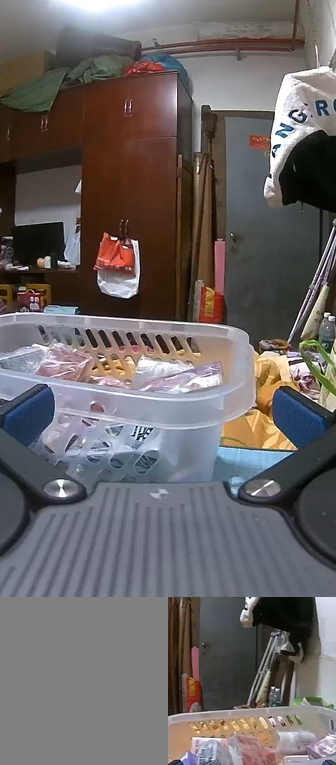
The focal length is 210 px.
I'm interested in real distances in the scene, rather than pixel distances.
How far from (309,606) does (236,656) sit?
154.8cm

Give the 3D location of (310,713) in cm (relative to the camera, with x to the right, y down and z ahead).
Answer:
(10.5, 5.8, 36.4)

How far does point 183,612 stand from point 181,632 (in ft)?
0.899

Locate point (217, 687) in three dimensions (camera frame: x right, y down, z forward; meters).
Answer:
(-0.448, 0.086, 2.715)

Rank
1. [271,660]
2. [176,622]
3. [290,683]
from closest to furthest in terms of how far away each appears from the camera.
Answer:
[290,683], [271,660], [176,622]

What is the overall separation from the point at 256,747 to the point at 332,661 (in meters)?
1.054

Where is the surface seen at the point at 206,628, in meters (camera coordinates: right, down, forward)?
(-0.574, -0.682, 2.580)

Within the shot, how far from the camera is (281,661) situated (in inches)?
71.47

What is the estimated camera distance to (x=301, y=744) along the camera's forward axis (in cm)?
31.9

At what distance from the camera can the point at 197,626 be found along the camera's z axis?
2.579 m

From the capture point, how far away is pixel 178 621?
2.502 m

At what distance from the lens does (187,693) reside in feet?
8.111

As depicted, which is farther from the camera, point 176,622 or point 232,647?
point 232,647

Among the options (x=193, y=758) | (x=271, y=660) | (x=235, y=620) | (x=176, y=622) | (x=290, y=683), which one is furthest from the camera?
(x=235, y=620)

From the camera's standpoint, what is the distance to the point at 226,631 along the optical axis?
8.734ft

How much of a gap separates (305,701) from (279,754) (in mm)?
639

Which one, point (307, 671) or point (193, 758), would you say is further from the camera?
point (307, 671)

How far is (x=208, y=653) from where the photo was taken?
2.636 metres

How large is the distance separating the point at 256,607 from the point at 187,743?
43.16 inches

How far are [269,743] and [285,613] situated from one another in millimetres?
1121

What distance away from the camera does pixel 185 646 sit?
256.7cm

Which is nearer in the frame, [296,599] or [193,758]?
[193,758]

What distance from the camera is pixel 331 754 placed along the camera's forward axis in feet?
0.804
